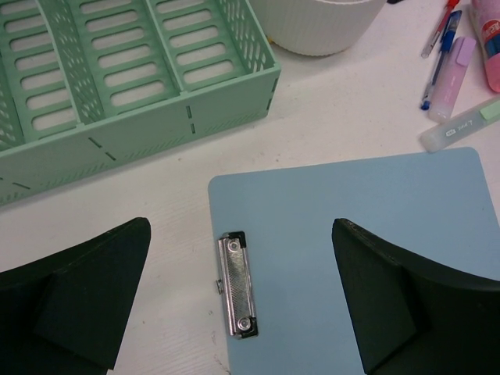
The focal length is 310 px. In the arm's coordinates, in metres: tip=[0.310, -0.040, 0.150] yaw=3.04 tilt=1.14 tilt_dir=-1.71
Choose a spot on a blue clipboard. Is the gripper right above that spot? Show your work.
Blue clipboard: pixel (426, 202)
Spot straight below the gripper: (232, 247)
Error right in the image ≈ 0.208 m
Error up in the image ≈ 0.048 m
Image right, in the arm's axes = (cos(yaw), sin(yaw)) = (cos(3.04), sin(3.04)) = (-0.995, 0.101)
Image up, in the arm's axes = (-sin(yaw), cos(yaw)) = (-0.101, -0.995)
Move = error right × image right + error up × image up = 0.208 × (-0.995, 0.101) + 0.048 × (-0.101, -0.995) = (-0.212, -0.027) m
Target = tip + move = (0.310, -0.040) + (-0.212, -0.027) = (0.098, -0.067) m
Length of the move = √((-0.212)² + (-0.027)²) = 0.214 m
Lined up (within 0.02 m)? 0.214 ≥ 0.02, so no
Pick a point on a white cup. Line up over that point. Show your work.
White cup: pixel (313, 27)
Spot straight below the gripper: (232, 247)
Error right in the image ≈ 0.072 m
Error up in the image ≈ 0.202 m
Image right, in the arm's axes = (cos(yaw), sin(yaw)) = (cos(3.04), sin(3.04)) = (-0.995, 0.101)
Image up, in the arm's axes = (-sin(yaw), cos(yaw)) = (-0.101, -0.995)
Move = error right × image right + error up × image up = 0.072 × (-0.995, 0.101) + 0.202 × (-0.101, -0.995) = (-0.092, -0.194) m
Target = tip + move = (0.310, -0.040) + (-0.092, -0.194) = (0.218, -0.234) m
Length of the move = √((-0.092)² + (-0.194)²) = 0.215 m
Lined up before the move (within 0.02 m)? 0.215 ≥ 0.02, so no
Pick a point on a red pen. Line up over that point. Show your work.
Red pen: pixel (436, 34)
Spot straight below the gripper: (232, 247)
Error right in the image ≈ 0.245 m
Error up in the image ≈ 0.257 m
Image right, in the arm's axes = (cos(yaw), sin(yaw)) = (cos(3.04), sin(3.04)) = (-0.995, 0.101)
Image up, in the arm's axes = (-sin(yaw), cos(yaw)) = (-0.101, -0.995)
Move = error right × image right + error up × image up = 0.245 × (-0.995, 0.101) + 0.257 × (-0.101, -0.995) = (-0.270, -0.231) m
Target = tip + move = (0.310, -0.040) + (-0.270, -0.231) = (0.040, -0.271) m
Length of the move = √((-0.270)² + (-0.231)²) = 0.355 m
Lined up before the move (within 0.02 m)? 0.355 ≥ 0.02, so no
